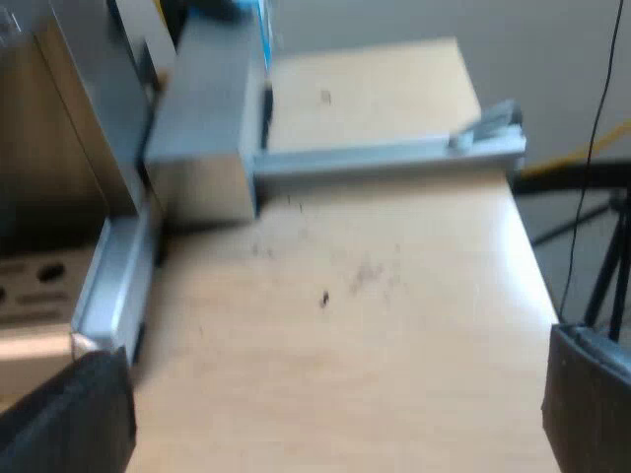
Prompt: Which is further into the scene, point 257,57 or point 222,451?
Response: point 257,57

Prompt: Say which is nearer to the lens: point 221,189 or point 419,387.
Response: point 419,387

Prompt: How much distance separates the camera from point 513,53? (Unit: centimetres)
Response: approximately 129.8 cm

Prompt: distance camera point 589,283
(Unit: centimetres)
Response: approximately 139.6 cm

